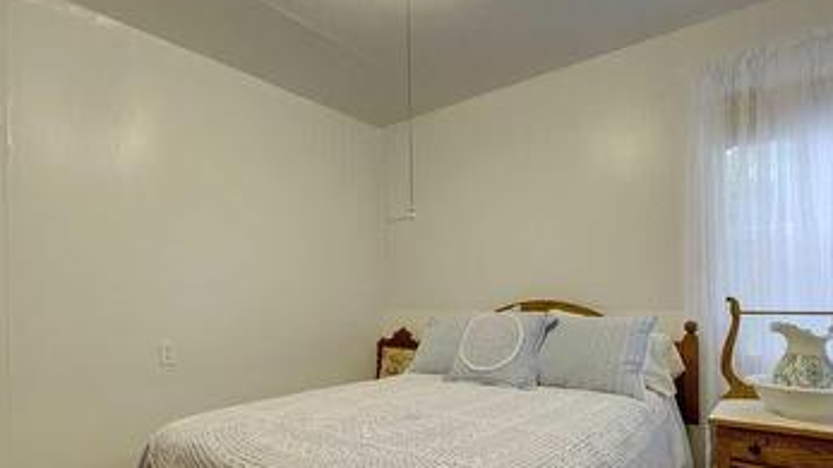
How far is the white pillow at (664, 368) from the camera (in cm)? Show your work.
Edge pixels: (670, 335), (659, 395)
Physical size ≈ 27.2 cm
Size in pixels = √((670 − 659)² + (395 − 335)²) = 61 px
Focal length ≈ 490 px
Distance = focal length × physical size / size in pixels = 490 × 27.2 / 61 = 218.5 cm
